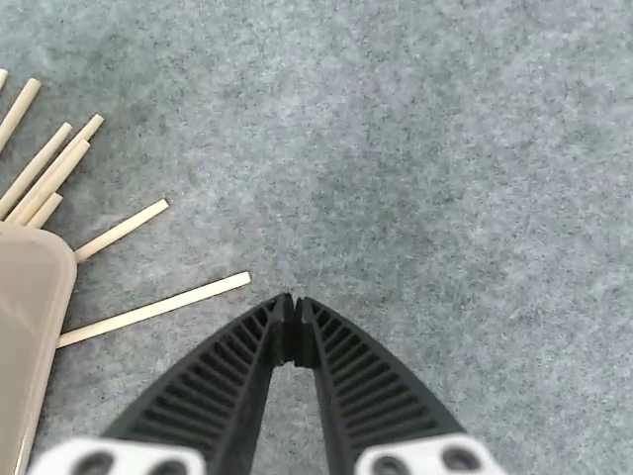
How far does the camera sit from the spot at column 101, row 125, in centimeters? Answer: 21.6 cm.
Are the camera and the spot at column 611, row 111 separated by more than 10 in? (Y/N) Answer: N.
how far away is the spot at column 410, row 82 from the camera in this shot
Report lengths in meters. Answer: 0.206 m.
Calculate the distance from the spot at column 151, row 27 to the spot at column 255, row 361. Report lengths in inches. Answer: 7.3 in.
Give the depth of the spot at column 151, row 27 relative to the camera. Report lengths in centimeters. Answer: 22.1 cm.
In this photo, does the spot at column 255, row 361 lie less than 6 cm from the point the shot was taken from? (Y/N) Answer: N.
